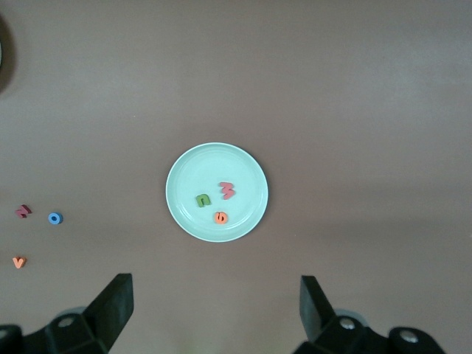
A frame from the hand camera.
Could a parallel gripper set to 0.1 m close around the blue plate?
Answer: No.
